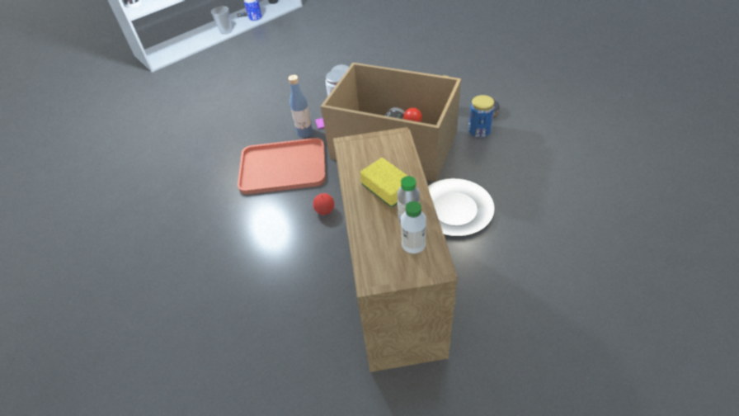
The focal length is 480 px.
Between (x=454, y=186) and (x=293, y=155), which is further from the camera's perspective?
(x=293, y=155)

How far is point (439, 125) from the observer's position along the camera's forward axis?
139.7 centimetres

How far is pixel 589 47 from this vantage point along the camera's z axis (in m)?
2.015

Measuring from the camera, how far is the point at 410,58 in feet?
6.759

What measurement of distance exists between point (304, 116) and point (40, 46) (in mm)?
1624

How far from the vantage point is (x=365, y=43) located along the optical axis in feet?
7.120

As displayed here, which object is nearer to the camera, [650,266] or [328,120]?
[650,266]

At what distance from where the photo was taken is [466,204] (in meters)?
1.475

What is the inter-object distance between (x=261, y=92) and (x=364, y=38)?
56.3cm

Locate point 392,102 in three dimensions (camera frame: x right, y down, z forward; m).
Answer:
(0.081, -0.374, 1.711)

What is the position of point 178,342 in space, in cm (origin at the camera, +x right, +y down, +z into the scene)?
(-49.0, 34.6, 123.5)

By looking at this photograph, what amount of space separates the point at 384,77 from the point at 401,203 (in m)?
0.813

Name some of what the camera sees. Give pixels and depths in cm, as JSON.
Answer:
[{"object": "tray", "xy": [282, 166], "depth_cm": 165.3}, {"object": "jar", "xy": [481, 115], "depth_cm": 160.9}, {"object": "bottle", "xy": [299, 109], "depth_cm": 166.4}, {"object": "sponge", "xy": [383, 181], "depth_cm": 104.1}]

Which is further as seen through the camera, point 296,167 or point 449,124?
point 296,167

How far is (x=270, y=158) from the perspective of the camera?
1.687 meters

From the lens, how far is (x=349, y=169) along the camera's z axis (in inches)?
44.61

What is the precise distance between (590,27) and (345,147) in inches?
60.30

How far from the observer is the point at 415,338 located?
3.454 ft
